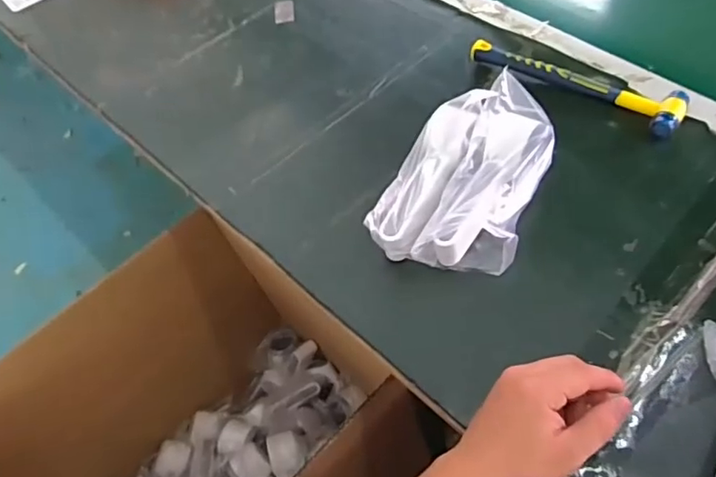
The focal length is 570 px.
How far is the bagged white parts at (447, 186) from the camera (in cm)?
52.5
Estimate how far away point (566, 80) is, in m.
0.617
